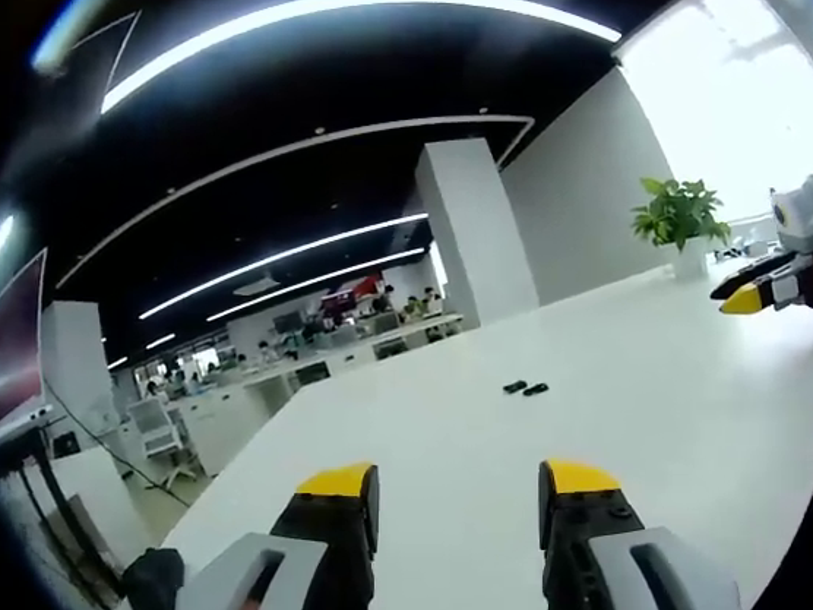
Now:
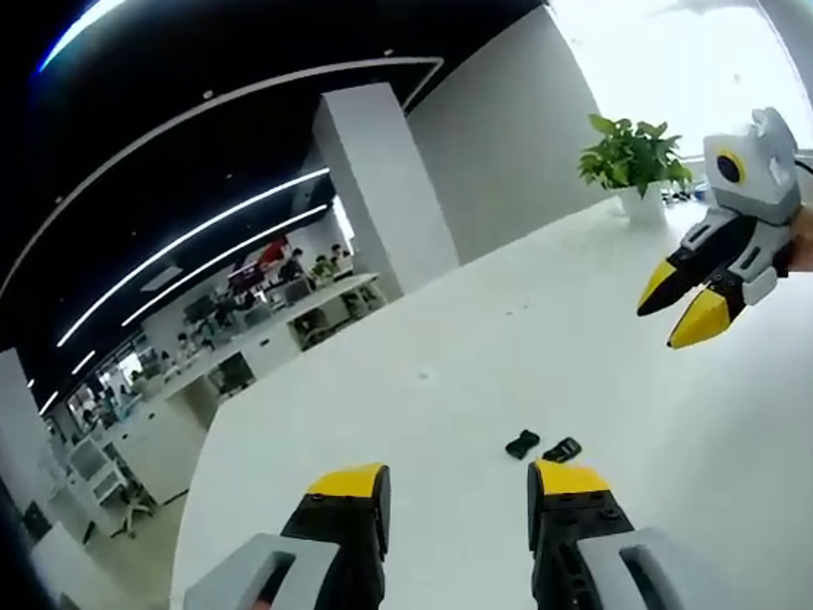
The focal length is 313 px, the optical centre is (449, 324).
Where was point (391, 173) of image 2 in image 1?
[481, 223]
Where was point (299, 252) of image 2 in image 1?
[390, 288]
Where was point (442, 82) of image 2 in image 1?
[533, 141]
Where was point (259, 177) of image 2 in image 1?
[363, 213]
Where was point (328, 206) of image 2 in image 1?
[425, 250]
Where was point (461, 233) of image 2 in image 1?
[545, 285]
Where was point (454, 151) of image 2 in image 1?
[542, 208]
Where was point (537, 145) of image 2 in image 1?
[615, 203]
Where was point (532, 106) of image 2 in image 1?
[610, 163]
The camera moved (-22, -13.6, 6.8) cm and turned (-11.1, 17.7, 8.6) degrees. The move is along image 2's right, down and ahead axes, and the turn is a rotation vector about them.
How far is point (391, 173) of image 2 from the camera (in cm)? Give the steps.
Match in image 1: (481, 223)
Lens distortion: too large to triangulate
Depth ≈ 255.5 cm
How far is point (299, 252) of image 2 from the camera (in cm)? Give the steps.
Match in image 1: (390, 288)
Lens distortion: too large to triangulate
Depth ≈ 413.9 cm
